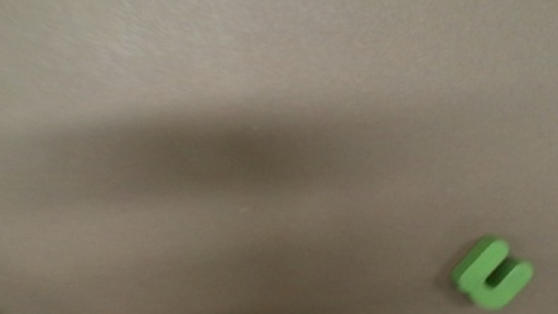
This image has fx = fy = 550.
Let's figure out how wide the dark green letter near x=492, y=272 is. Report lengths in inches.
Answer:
1.0 inches
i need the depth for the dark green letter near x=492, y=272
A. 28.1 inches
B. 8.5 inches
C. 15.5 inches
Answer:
B.
